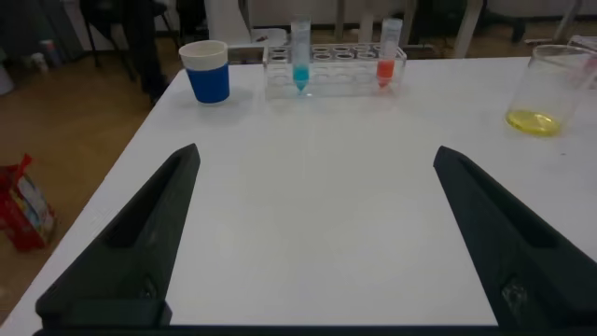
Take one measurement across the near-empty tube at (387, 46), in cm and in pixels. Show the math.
Actual size: about 10.9 cm
Opposite edges: (380, 86), (393, 19)
Size in the image = sqrt((393 - 380)^2 + (86 - 19)^2) = 68 px
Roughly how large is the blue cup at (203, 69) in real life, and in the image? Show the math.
Actual size: about 10.4 cm
Opposite edges: (202, 41), (206, 103)
Size in the image = sqrt((206 - 202)^2 + (103 - 41)^2) = 62 px
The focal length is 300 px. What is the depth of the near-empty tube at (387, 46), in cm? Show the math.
Distance from the camera = focal length * actual size / size in the image = 300 * 10.9 / 68 = 48.1 cm
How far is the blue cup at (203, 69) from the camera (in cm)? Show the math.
Distance from the camera = focal length * actual size / size in the image = 300 * 10.4 / 62 = 50.3 cm
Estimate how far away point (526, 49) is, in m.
2.69
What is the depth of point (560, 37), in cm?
274.3
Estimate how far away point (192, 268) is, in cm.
28.9
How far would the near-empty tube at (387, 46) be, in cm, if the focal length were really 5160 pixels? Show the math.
Distance from the camera = focal length * actual size / size in the image = 5160 * 10.9 / 68 = 827.1 cm
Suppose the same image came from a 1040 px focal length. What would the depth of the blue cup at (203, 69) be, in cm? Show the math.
Distance from the camera = focal length * actual size / size in the image = 1040 * 10.4 / 62 = 174.5 cm
